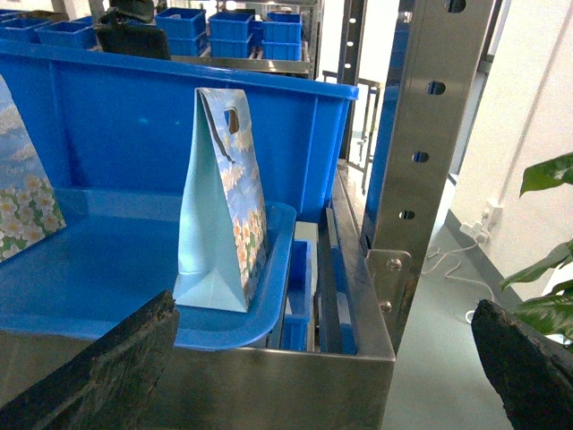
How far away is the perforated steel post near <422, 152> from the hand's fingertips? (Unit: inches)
8.0in
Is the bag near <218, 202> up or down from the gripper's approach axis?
down
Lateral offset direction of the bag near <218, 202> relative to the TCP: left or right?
left
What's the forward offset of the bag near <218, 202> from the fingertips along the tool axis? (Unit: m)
0.138m
